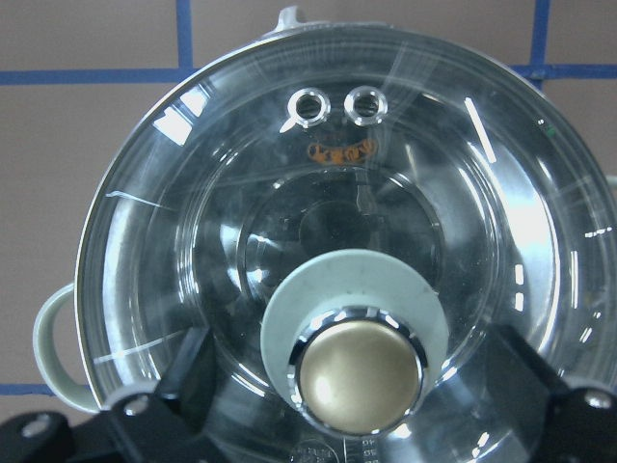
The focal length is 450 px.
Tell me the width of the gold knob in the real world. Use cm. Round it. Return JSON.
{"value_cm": 4}
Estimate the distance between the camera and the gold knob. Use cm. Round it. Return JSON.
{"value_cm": 14}
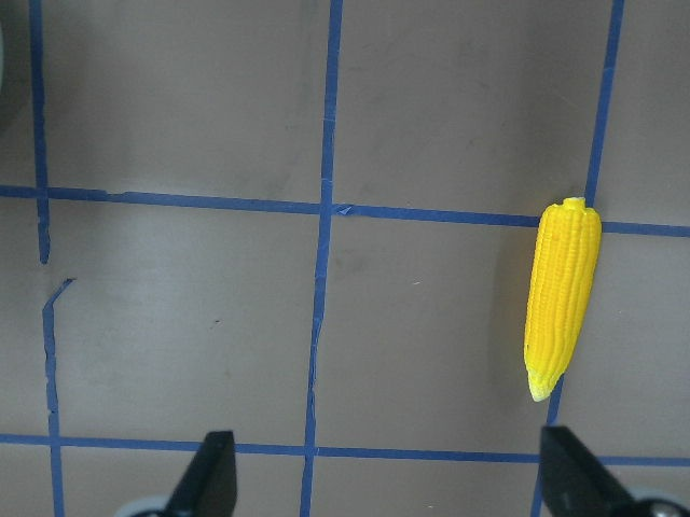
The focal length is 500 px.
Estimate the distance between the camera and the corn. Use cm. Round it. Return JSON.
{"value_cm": 41}
